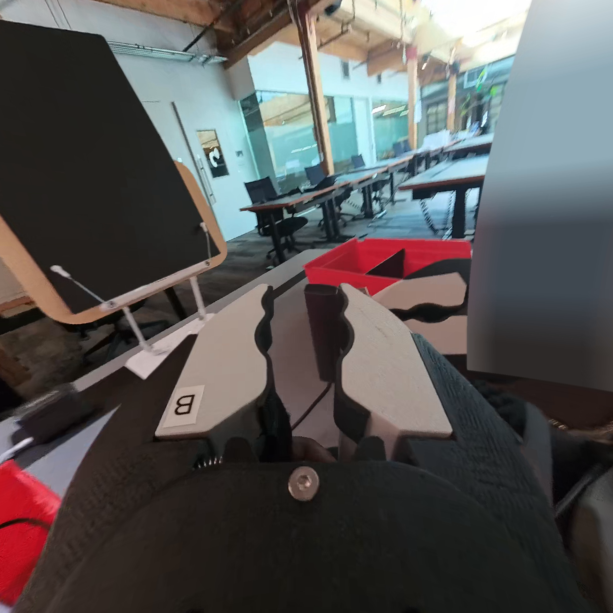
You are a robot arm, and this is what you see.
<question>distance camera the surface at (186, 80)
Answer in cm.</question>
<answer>I'd estimate 436.2 centimetres.</answer>
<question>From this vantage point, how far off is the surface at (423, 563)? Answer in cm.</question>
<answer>4.0 centimetres, roughly.</answer>
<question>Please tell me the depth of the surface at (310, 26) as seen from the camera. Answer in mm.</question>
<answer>Looks like 3786 millimetres.</answer>
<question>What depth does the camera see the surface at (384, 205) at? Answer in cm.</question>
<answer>Estimated at 498.6 centimetres.</answer>
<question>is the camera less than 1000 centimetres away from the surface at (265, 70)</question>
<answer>yes</answer>
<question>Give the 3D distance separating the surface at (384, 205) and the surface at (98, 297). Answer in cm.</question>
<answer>Roughly 529.5 centimetres in a straight line.</answer>
